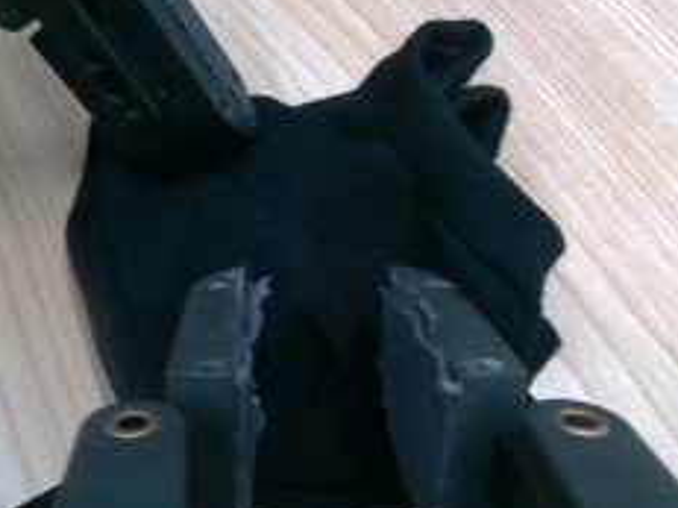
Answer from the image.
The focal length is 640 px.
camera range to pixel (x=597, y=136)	157 millimeters.
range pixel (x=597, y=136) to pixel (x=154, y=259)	109 millimeters.
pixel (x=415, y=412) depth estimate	80 millimeters.
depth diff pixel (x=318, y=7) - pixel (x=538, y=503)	117 millimeters.
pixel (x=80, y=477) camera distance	57 millimeters.
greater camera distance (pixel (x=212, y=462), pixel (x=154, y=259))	Pixel (x=154, y=259).
